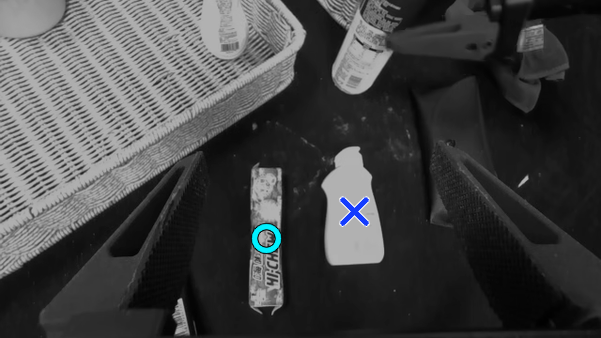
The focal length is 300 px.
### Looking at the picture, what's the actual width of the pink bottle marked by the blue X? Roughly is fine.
About 5 cm

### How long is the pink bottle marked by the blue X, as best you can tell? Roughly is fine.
About 12 cm

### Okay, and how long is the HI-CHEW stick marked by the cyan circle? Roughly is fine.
About 13 cm

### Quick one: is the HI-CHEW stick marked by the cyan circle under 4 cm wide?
Yes

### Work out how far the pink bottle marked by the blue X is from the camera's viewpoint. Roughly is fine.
About 29 cm

